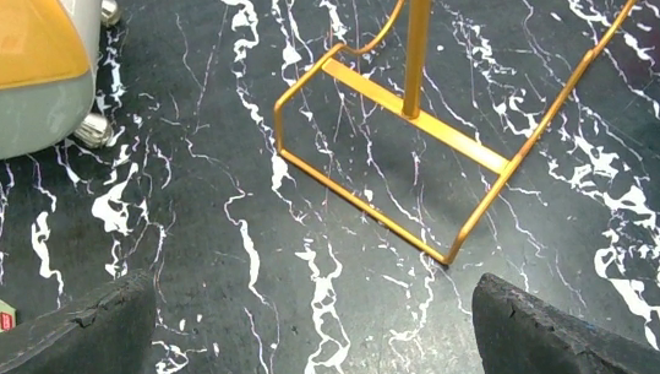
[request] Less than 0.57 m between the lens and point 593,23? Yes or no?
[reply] yes
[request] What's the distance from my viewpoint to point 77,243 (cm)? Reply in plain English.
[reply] From where the picture was taken, point 77,243 is about 37.1 cm away.
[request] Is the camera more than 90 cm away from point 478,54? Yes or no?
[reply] no
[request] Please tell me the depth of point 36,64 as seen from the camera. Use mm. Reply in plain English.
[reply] Point 36,64 appears at a camera distance of 307 mm.
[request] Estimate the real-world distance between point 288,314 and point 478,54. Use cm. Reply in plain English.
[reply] Taking depth into account, point 288,314 and point 478,54 are 25.7 cm apart.
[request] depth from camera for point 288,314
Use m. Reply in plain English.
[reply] The range from the camera to point 288,314 is 0.339 m.
